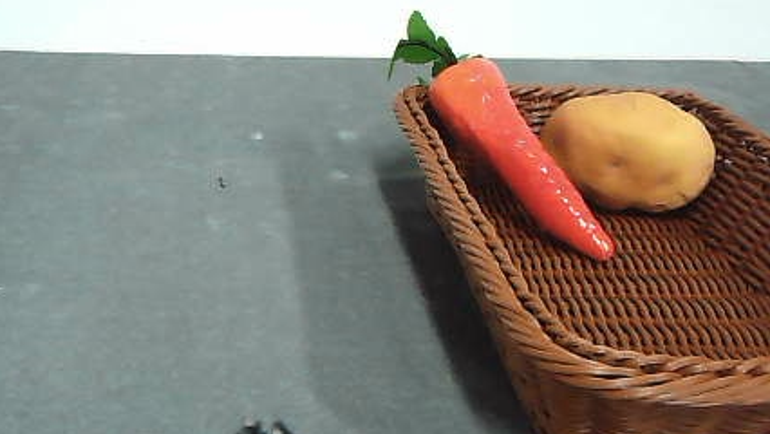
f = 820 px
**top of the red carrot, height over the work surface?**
3 inches.

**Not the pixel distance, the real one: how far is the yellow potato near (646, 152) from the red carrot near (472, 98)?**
4 inches.

